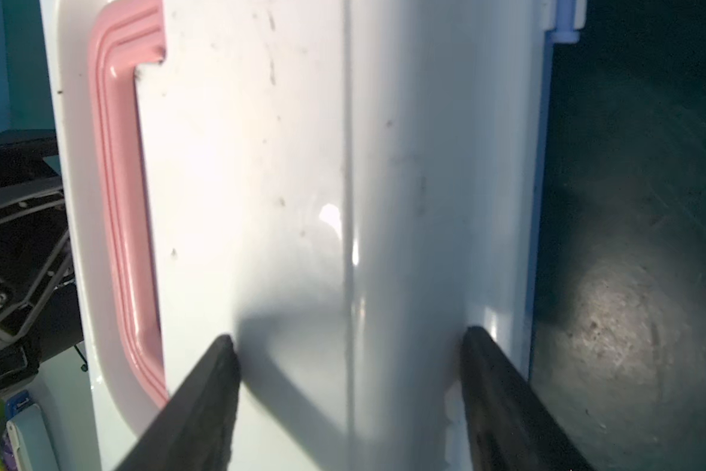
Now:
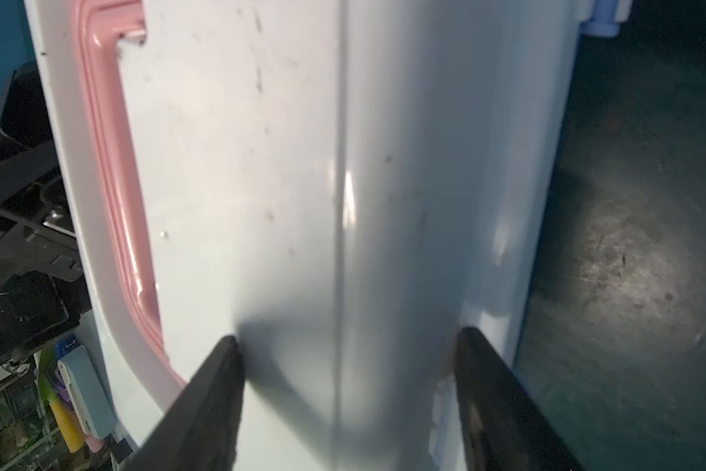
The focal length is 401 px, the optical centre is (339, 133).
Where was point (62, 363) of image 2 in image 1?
[12, 424]
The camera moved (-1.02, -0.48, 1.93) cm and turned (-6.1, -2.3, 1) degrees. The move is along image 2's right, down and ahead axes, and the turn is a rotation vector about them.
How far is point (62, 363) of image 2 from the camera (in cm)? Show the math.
Same point in image 1: (12, 424)
Lens distortion: small, but non-square pixels can throw off triangulation
Estimated depth: about 70.6 cm
